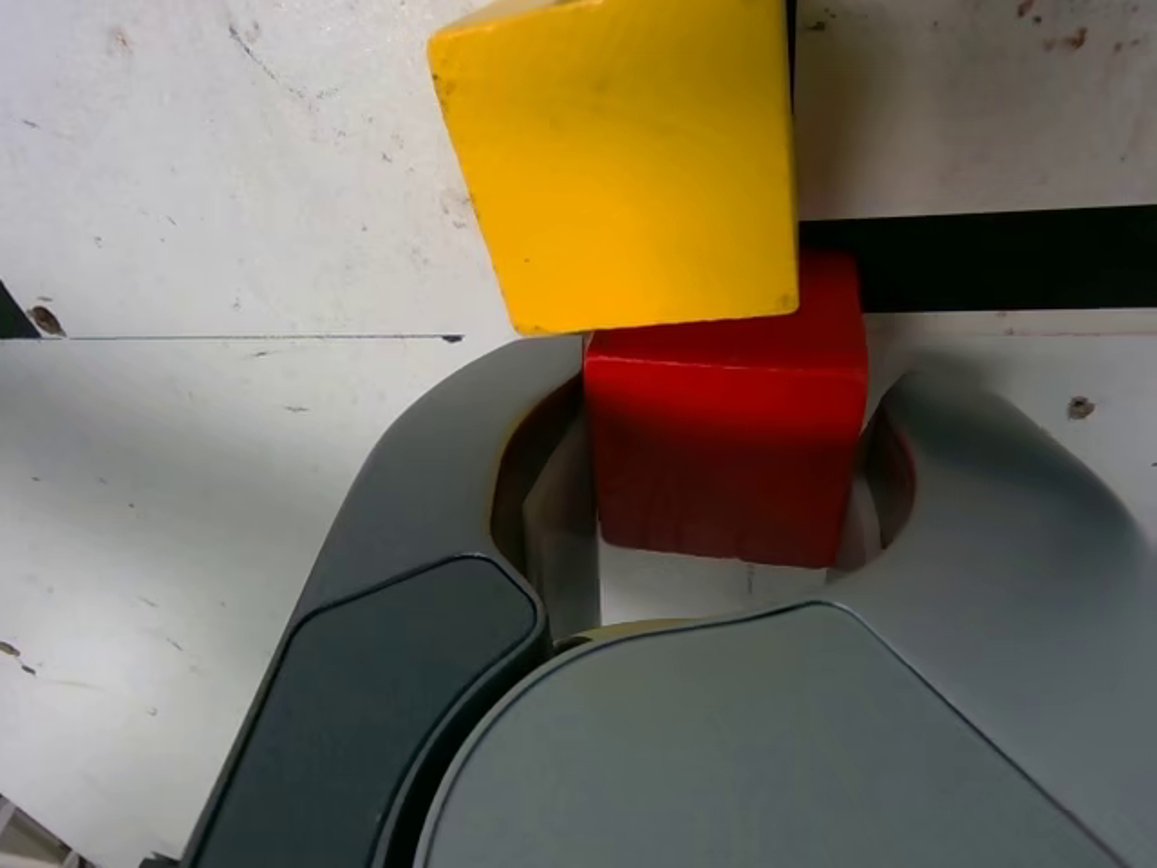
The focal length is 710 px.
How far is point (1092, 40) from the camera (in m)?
0.097
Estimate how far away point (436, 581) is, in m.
0.073
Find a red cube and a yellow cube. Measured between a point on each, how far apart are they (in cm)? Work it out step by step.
Red cube: at (725, 424), depth ≈ 10.2 cm
Yellow cube: at (620, 127), depth ≈ 7.5 cm
Offset in the image plane ≈ 3.5 cm
Depth offset = 10.2 - 7.5 = 2.7 cm
Straight-line distance = √(offset in the image plane² + depth offset²) = √(3.5² + 2.7²) = 4.4 cm
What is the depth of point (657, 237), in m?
0.081
